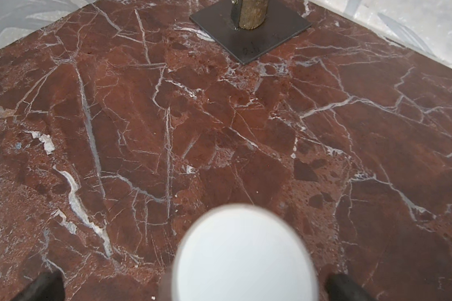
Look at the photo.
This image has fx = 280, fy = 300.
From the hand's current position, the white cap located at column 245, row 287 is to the right.
